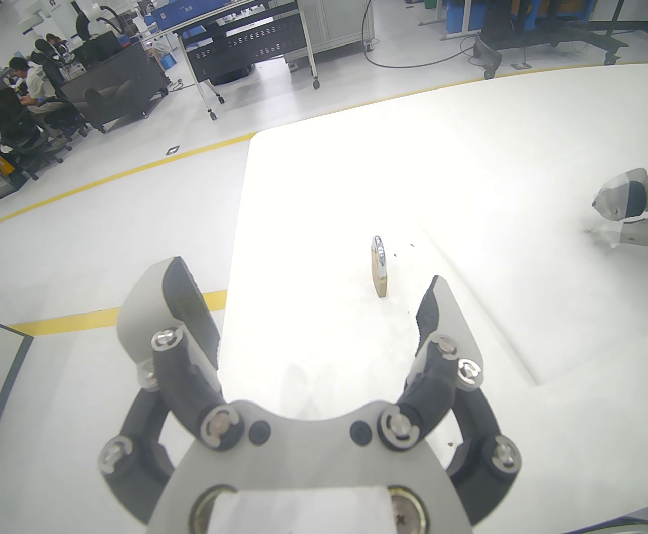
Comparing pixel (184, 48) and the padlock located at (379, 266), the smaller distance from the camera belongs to the padlock located at (379, 266).
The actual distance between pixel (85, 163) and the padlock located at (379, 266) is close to 3.49 metres.
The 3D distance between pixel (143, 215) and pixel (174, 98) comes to 2.19 metres.
